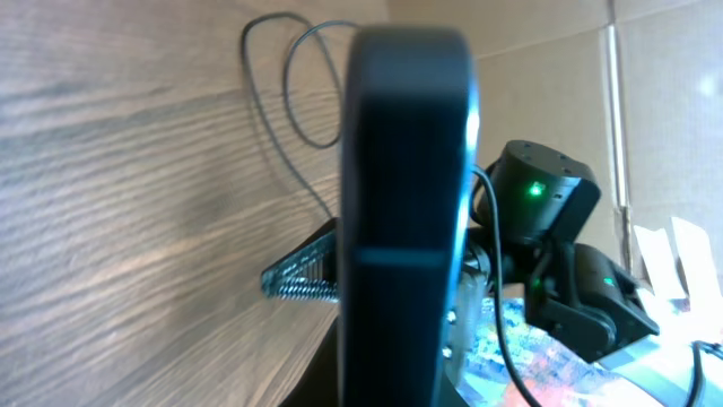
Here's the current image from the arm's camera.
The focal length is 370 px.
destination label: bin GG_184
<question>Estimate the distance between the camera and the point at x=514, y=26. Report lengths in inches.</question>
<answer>30.5 inches</answer>
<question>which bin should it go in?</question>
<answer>bin GG_184</answer>
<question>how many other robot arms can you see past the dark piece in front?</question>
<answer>just one</answer>
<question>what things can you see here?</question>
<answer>a wood-grain surface, black cables, a black robot arm with green lights, a beige wall, some white sheets, something colourful, and a dark gripper part up close.</answer>
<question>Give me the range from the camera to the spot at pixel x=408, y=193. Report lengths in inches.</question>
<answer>1.7 inches</answer>
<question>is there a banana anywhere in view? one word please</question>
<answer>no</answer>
